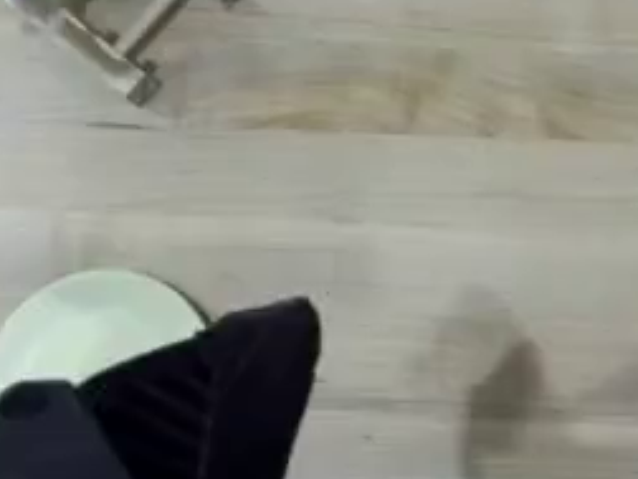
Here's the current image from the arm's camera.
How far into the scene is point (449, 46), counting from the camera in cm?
46.6

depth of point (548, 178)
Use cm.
44.0

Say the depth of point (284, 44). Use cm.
48.8

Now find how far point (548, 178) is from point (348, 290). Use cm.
11.1

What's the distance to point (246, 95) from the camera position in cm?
48.7

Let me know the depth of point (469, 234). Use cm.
44.4

